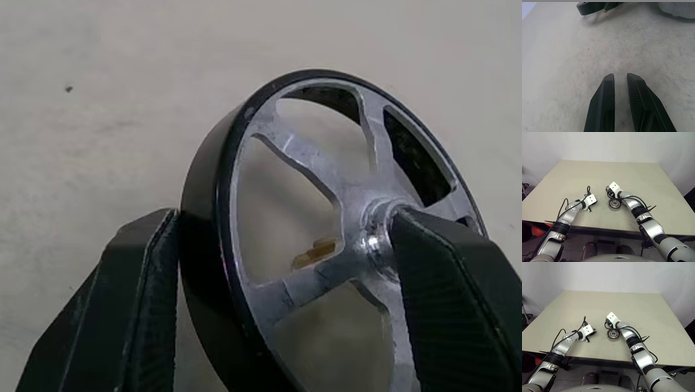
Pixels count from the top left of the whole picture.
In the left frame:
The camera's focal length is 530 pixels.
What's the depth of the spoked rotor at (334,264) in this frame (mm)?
~105 millimeters.
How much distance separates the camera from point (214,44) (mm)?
~172 millimeters.
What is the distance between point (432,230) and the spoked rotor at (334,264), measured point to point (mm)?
~24 millimeters.
